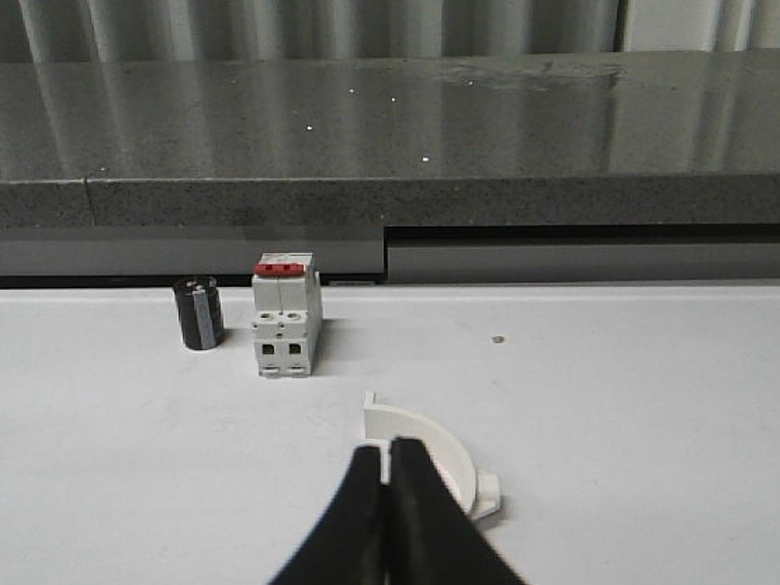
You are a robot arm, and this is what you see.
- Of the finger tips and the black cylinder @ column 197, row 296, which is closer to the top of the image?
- the black cylinder @ column 197, row 296
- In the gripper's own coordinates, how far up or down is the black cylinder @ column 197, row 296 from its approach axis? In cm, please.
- 8.9 centimetres down
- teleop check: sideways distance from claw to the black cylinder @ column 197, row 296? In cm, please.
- 13.6 centimetres left
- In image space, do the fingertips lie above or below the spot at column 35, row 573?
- above
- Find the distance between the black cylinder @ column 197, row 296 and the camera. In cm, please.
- approx. 47.7 centimetres
